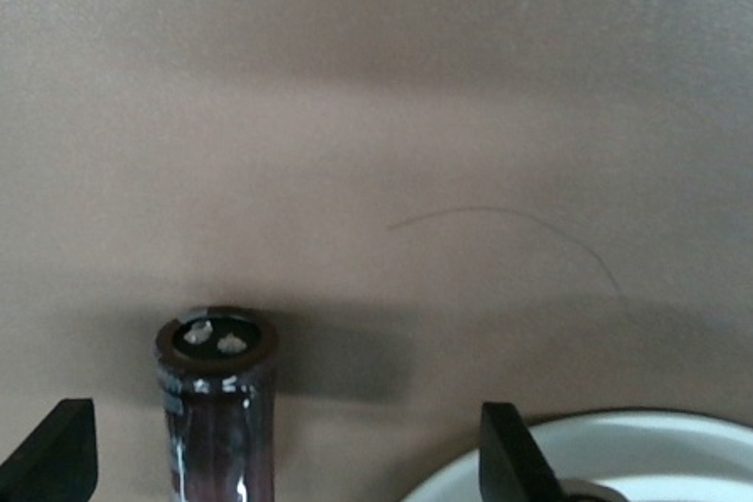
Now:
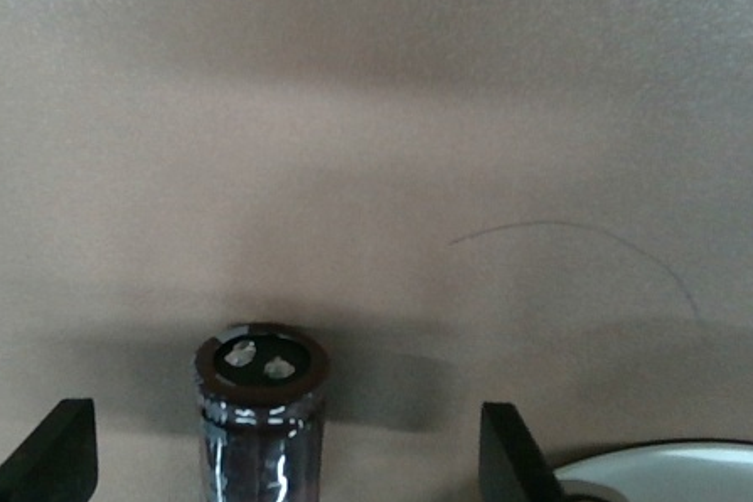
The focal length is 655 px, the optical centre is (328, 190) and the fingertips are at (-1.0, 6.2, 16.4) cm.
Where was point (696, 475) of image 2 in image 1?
[626, 442]
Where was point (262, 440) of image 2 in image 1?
[216, 408]
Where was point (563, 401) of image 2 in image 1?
[500, 374]
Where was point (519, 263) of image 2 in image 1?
[452, 246]
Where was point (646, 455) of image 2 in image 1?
[579, 424]
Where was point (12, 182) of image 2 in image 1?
out of view
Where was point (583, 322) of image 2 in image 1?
[514, 300]
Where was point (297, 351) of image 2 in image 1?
[249, 329]
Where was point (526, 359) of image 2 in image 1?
[463, 335]
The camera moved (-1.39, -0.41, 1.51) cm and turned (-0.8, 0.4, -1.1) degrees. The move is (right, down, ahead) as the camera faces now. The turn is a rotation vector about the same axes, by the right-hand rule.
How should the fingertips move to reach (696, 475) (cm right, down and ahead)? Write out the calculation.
Match in image 1: (626, 442)
Lens distortion: small
Without the rotation = (626, 442) rotated by (0.8, -0.4, 1.1) degrees = (614, 436)
Shift in x = 614 − 696 = -82 px
Pixels from centre = 614 − 328 = 286 px
Depth = (focal length × move right − pixels from centre × move ahead) ÷ shift = (655 × (-1.39) − 286 × 1.51) ÷ (-82) = (-910.45 − 431.86) ÷ (-82) = -1342.31 ÷ (-82) = 16.4 cm
Right of the camera ≈ 9.4 cm
Down from the camera ≈ 7.2 cm
From the fingertips = (right, down, depth) − fingertips = (9.4, 7.2, 16.4) − (-1.0, 6.2, 16.4) = (10.4, 1.0, 0.0) cm
Between the fingers? no
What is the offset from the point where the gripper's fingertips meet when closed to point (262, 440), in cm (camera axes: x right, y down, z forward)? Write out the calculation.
Match in image 1: (216, 408)
Lens distortion: small
Without the rotation = (216, 408) rotated by (0.8, -0.4, 1.1) degrees = (208, 396)
Shift in x = 208 − 262 = -54 px
Pixels from centre = 208 − 328 = -120 px
Depth = (focal length × move right − pixels from centre × move ahead) ÷ shift = (655 × (-1.39) − (-120) × 1.51) ÷ (-54) = (-910.45 − (-181.2)) ÷ (-54) = -729.25 ÷ (-54) = 13.5 cm
Right of the camera = (x − centre x) × depth ÷ focal length = (262 − 328) × 13.5 ÷ 655 = -1.4 cm
Down from the camera = (y − centre y) × depth ÷ focal length = (440 − 190) × 13.5 ÷ 655 = 5.2 cm
From the fingertips = (right, down, depth) − fingertips = (-1.4, 5.2, 13.5) − (-1.0, 6.2, 16.4) = (-0.4, -1.0, -2.9) cm
Between the fingers? maybe
